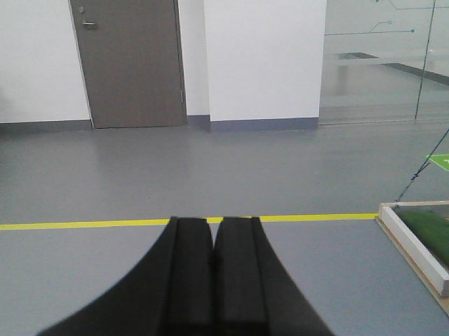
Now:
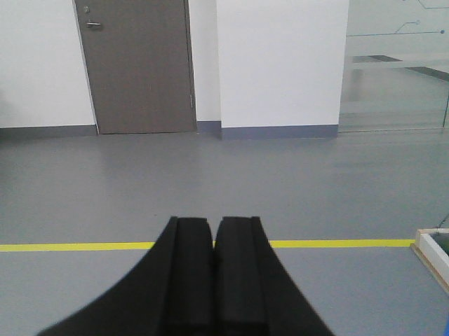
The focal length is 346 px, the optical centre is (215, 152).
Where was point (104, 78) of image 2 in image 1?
[98, 74]
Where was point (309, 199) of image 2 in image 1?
[289, 182]
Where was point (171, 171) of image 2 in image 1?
[164, 160]
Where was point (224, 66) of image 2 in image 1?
[213, 63]
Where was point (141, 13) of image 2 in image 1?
[133, 13]
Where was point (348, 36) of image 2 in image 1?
[327, 35]
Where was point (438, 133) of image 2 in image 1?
[410, 124]
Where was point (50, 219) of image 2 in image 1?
[53, 203]
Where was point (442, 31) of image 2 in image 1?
[412, 30]
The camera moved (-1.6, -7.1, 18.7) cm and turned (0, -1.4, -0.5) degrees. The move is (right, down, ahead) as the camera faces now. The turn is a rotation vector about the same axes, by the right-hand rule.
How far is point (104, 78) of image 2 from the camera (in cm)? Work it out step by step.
Same point in image 1: (98, 74)
Lens distortion: small
Without the rotation = (98, 74) rotated by (0, 1.4, 0.5) degrees = (108, 74)
Shift in x = 108 − 104 = 4 px, too small to triangulate
Depth by eye ≈ 300.8 cm
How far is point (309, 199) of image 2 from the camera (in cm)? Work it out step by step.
Same point in image 1: (289, 182)
Lens distortion: small
Without the rotation = (289, 182) rotated by (0, 1.4, 0.5) degrees = (298, 183)
Shift in y = 183 − 199 = -16 px
Pixels from centre = 183 − 152 = 31 px
Depth = (focal length × move down − pixels from centre × move ahead) / shift = (346 × (-7.1) − 31 × 18.7) / (-16) = (-2456.6 − 579.7) / (-16) = -3036.3 / (-16) = 189.8 cm
